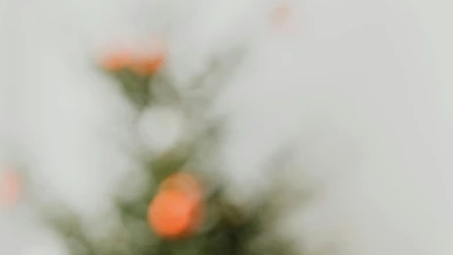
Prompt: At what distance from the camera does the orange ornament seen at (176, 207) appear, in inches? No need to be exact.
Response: Somewhere near 60 in.

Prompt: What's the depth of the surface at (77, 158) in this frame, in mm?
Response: Maybe 1788 mm.

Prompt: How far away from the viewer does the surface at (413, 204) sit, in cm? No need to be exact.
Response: The surface at (413, 204) sits about 166 cm away.

